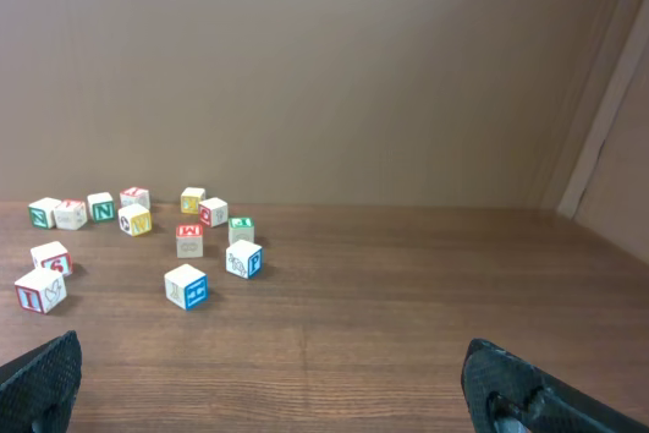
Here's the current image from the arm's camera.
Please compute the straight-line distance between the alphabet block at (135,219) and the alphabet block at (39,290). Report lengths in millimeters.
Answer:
170
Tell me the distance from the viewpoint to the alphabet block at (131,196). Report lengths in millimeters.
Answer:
574
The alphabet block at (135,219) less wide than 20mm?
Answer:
No.
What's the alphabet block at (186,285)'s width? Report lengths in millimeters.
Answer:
43
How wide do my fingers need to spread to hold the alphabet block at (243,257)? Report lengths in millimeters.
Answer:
40
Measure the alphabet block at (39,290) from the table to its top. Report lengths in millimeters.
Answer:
31
